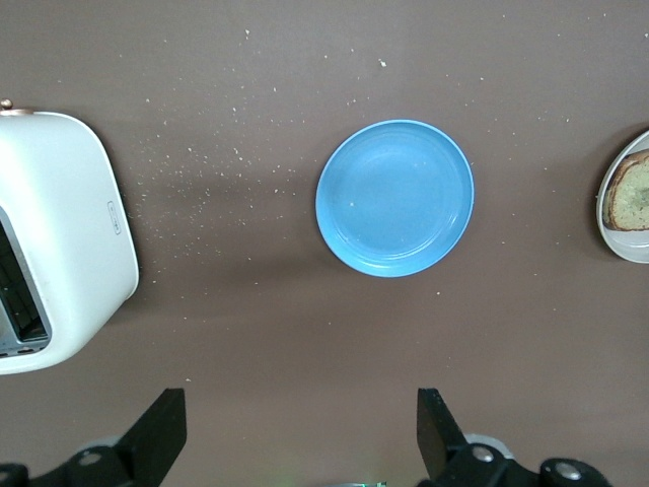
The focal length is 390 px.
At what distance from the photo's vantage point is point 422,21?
44.3 centimetres

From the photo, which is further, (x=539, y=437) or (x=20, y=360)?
(x=539, y=437)

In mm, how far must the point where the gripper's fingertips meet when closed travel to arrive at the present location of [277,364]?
429

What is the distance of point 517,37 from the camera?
1.507 feet

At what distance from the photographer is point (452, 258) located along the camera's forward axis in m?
0.55

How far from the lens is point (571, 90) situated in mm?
487

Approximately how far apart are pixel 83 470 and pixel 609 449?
35.07 inches

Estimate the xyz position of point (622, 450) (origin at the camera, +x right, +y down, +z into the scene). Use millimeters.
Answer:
(535, 370, 711)

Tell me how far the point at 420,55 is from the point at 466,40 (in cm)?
5.8

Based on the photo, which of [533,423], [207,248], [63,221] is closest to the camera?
[63,221]

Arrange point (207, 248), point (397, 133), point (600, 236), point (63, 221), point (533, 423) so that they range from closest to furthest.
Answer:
point (63, 221) < point (397, 133) < point (207, 248) < point (600, 236) < point (533, 423)

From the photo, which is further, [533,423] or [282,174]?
[533,423]

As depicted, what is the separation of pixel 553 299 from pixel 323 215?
0.38 m

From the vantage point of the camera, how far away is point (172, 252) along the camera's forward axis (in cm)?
50.1

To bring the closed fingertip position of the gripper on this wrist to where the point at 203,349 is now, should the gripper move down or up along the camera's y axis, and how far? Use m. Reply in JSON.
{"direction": "down", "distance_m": 0.081}

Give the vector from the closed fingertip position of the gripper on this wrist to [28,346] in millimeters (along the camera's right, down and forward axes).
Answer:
(-259, 26, 186)

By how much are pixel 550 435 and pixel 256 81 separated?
738mm

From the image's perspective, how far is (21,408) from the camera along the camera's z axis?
55.4cm

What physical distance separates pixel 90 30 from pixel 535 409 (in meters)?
0.82

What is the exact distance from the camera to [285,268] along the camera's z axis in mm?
526

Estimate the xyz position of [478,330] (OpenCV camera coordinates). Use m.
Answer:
(0.227, 0.125, 0.592)

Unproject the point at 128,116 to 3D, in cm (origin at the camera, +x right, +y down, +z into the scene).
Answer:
(-22.7, -15.0, 44.3)

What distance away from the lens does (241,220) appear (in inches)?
19.58

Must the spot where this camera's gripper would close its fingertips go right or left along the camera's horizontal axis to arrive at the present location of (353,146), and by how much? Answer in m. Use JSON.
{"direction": "right", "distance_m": 0.040}

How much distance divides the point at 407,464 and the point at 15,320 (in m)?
0.61

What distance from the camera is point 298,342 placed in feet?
1.86

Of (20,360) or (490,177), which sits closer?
(20,360)
